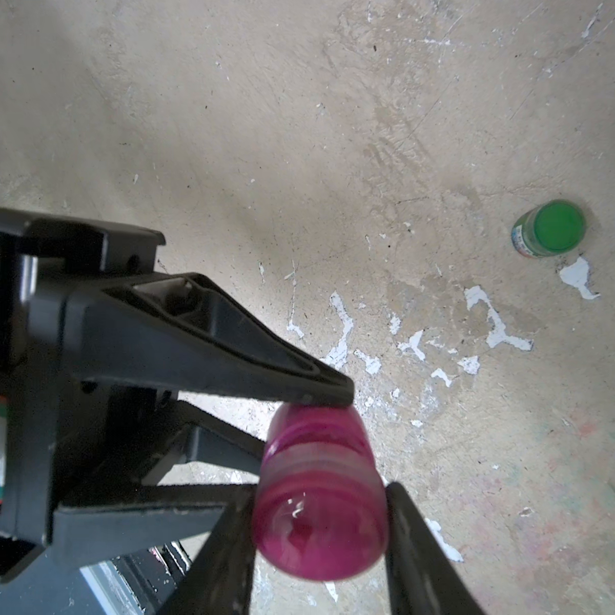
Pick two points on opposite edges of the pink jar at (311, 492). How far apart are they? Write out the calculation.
Real span: about 3.1 cm
Opposite edges: (257, 490), (385, 495)
Span in the image = sqrt((385 - 257)^2 + (495 - 490)^2) = 128 px
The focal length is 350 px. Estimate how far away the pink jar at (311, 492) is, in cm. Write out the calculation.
Depth = focal length * real span / span in the image = 350 * 3.1 / 128 = 8.5 cm
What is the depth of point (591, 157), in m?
0.254
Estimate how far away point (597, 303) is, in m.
0.255
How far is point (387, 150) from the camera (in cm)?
27.2
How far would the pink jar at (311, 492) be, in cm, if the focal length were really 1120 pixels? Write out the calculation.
Depth = focal length * real span / span in the image = 1120 * 3.1 / 128 = 27.1 cm
